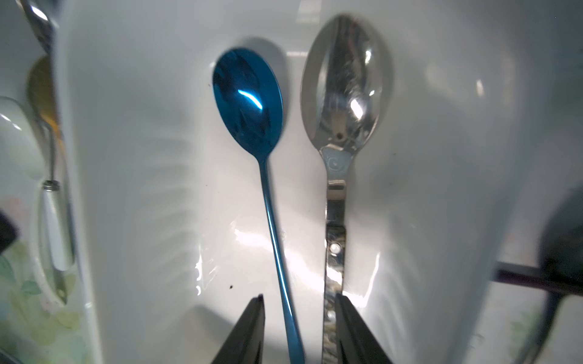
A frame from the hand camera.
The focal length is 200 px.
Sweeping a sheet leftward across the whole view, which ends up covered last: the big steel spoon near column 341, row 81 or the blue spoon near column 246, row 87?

the blue spoon

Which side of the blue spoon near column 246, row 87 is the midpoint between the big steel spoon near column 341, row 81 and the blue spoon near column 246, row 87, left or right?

right

